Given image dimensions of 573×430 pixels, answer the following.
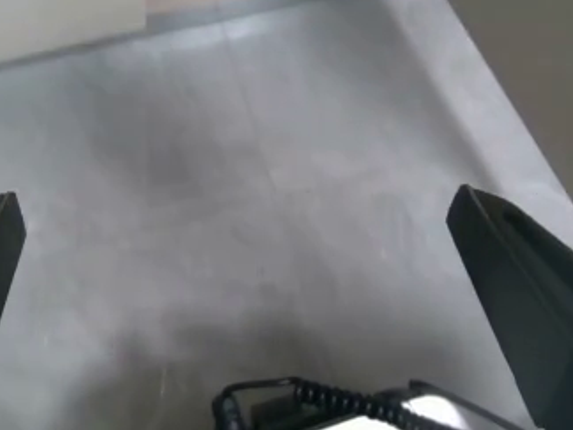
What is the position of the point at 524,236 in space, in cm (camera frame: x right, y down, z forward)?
(4.2, 0.4, 11.2)

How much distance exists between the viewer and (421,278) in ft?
2.694

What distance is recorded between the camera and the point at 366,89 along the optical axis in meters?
0.862

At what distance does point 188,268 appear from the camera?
2.454 ft

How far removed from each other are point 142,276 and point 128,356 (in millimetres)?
103

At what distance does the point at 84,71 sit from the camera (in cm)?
75.7

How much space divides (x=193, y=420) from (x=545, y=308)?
67.0 cm

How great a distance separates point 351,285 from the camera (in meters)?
0.793

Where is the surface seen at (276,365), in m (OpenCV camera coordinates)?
(-0.014, 0.193, 0.744)

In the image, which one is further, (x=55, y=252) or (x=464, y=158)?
(x=464, y=158)

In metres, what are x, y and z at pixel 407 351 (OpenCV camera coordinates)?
(0.157, 0.181, 0.794)

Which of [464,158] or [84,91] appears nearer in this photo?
[84,91]

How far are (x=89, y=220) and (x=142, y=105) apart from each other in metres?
0.173

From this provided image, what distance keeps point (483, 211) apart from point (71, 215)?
27.00 inches

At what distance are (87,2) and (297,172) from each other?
35.8cm

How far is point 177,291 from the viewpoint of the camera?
2.419 feet

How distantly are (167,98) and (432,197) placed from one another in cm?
39.6

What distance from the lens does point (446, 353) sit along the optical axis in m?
0.808

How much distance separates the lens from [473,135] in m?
0.891

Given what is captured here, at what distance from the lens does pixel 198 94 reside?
0.795 meters
